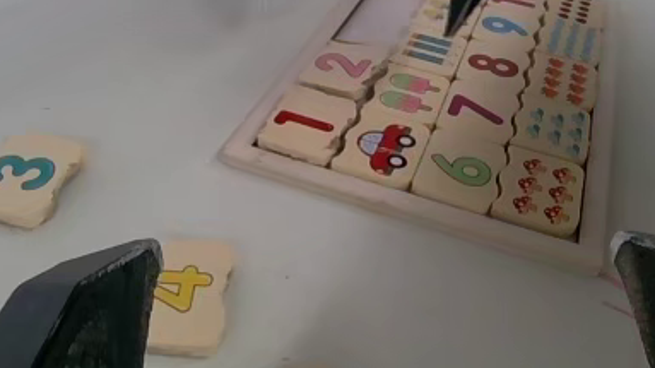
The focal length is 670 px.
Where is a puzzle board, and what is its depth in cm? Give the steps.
Position in the image: (401, 120)
Edge pixels: (304, 46), (610, 138)
Size in pixels = sqrt((610 - 304)**2 + (138 - 46)**2) = 320 px
True size ~ 13.0 cm
Distance from the camera = focal length * true size / size in pixels = 670 * 13.0 / 320 = 27.2 cm
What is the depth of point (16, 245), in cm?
19.6
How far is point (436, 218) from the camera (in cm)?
21.8
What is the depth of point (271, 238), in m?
0.21
